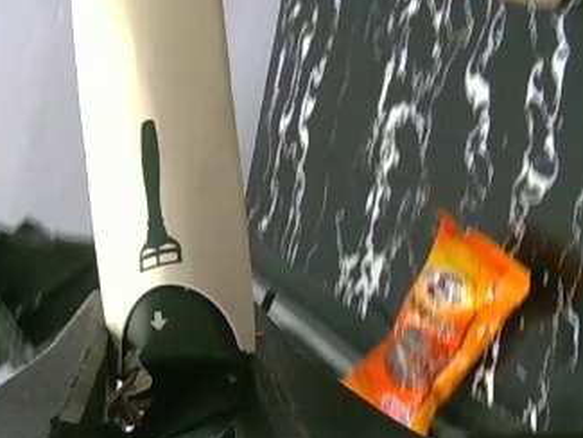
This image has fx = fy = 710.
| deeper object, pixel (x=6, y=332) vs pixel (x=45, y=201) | pixel (x=45, y=201) |
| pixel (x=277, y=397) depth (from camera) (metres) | 0.09 |
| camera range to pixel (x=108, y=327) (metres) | 0.12 |
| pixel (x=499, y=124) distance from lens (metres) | 0.44 |
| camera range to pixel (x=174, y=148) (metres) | 0.12 |
